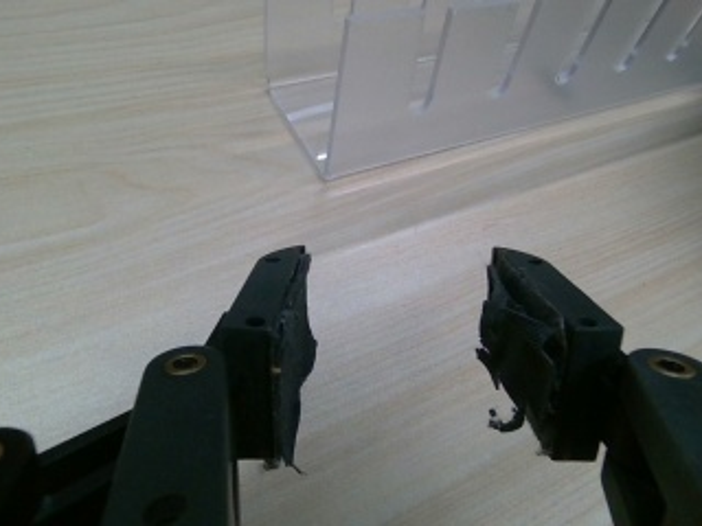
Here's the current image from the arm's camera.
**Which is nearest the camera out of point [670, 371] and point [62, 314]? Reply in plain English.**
Point [670, 371] is closer to the camera.

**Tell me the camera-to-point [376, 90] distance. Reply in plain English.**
16.2 centimetres or so.

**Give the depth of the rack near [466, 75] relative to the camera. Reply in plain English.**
The rack near [466, 75] sits about 17.6 centimetres away.

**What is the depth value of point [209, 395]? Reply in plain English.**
It's about 6.5 centimetres away.

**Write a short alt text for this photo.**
Two black gripper fingers with worn, torn padding reach toward a clear slotted plastic rack on a table.

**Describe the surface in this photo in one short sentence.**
It is a pale surface with a light wood-grain pattern.

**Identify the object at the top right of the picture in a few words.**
A clear plastic rack with slots

